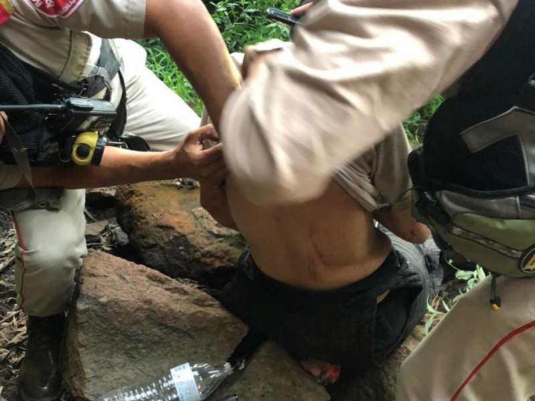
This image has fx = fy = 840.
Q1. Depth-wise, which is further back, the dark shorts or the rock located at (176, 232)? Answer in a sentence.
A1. The rock is deeper.

